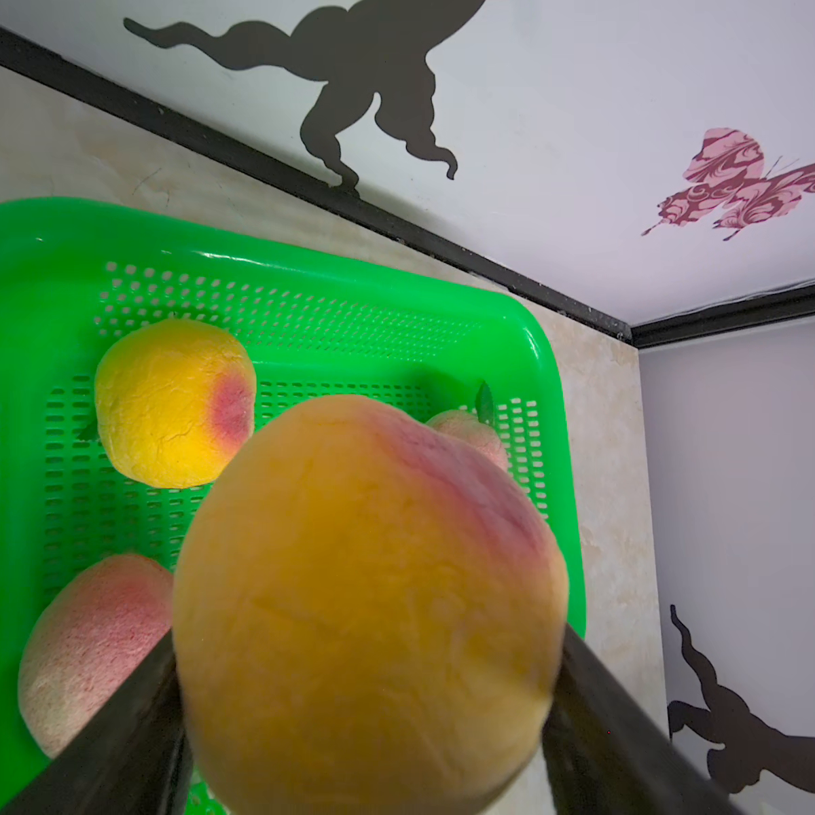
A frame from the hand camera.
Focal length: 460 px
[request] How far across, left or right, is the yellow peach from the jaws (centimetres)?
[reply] 0.1cm right
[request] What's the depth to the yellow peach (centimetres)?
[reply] about 6.7cm
